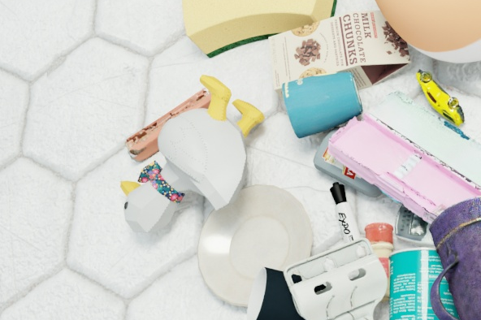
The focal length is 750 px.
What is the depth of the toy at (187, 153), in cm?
113.7
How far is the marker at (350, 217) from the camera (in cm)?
109.0
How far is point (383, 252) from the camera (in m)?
1.024
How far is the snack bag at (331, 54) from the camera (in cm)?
114.8
